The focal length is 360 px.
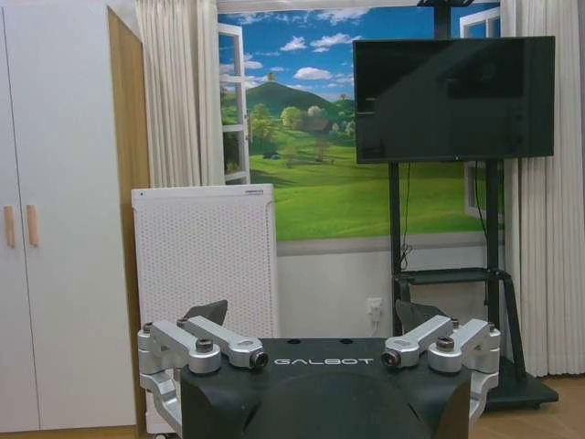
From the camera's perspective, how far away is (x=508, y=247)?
1.90m

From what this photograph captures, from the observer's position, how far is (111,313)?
1474 millimetres

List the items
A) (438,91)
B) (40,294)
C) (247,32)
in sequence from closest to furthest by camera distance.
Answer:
(40,294) → (438,91) → (247,32)

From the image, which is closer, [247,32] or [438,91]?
[438,91]

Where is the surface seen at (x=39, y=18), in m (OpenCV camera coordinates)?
(-0.987, -0.803, 1.397)

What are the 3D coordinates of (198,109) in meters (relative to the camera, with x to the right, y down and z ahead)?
(-0.470, -0.576, 1.796)

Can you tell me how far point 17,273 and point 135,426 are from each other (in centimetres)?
80.3

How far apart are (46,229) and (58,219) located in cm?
6.2

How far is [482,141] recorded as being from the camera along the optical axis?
5.602 feet

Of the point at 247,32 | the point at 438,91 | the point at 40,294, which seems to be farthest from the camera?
the point at 247,32

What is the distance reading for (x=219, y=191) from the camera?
142.5cm

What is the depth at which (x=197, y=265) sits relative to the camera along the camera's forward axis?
1441 millimetres

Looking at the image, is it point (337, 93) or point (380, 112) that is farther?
point (337, 93)

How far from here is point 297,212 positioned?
196.6 centimetres

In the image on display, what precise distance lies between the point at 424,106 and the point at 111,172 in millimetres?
1409

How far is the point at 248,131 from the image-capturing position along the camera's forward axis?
193.7 cm

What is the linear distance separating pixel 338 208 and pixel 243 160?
0.58m

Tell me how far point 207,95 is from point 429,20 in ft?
4.08

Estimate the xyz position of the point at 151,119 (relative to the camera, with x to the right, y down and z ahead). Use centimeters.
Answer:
(-69.9, -51.9, 177.2)

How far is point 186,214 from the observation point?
1.43m

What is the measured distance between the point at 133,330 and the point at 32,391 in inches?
20.90

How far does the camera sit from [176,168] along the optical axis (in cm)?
179.1
